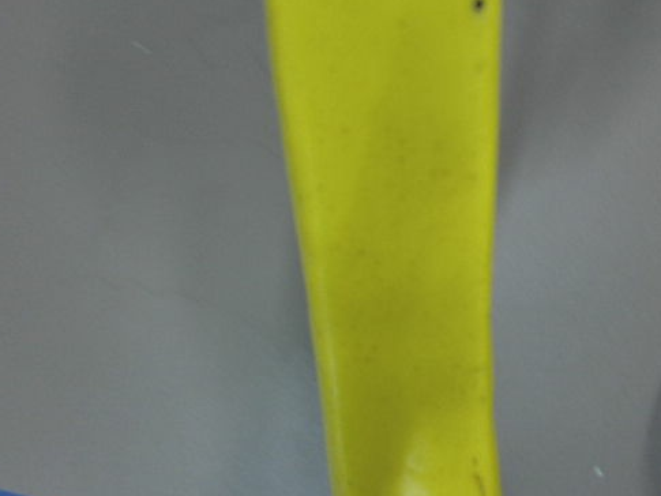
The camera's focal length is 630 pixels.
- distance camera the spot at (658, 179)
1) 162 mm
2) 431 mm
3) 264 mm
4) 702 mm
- 3
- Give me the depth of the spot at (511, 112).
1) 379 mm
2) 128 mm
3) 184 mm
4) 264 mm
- 4
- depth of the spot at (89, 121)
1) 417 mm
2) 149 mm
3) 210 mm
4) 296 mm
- 4
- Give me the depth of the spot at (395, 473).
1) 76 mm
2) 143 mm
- 2
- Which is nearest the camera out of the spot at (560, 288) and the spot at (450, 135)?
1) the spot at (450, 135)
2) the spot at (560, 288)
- 1
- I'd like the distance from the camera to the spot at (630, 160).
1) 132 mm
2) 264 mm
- 2
